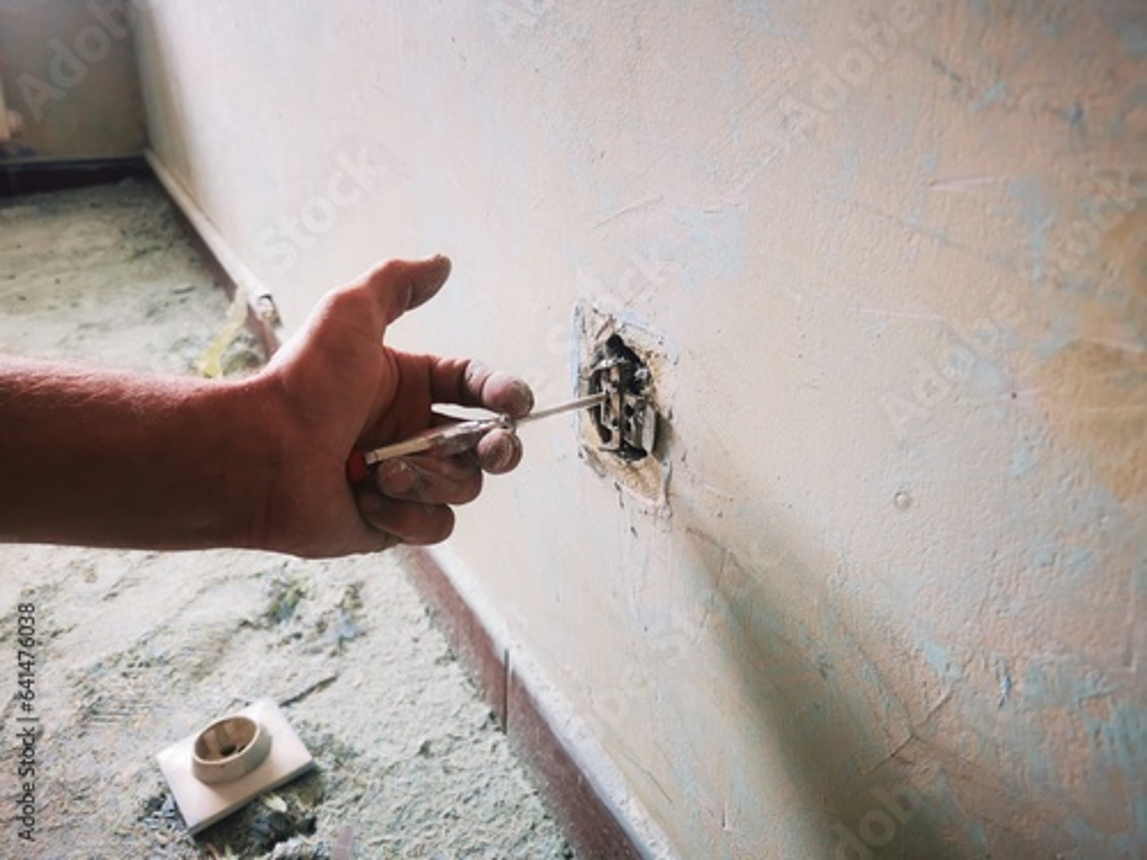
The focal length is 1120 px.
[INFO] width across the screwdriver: 13 millimetres
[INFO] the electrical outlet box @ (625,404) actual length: 90 millimetres
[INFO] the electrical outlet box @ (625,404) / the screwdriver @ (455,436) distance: 81 millimetres
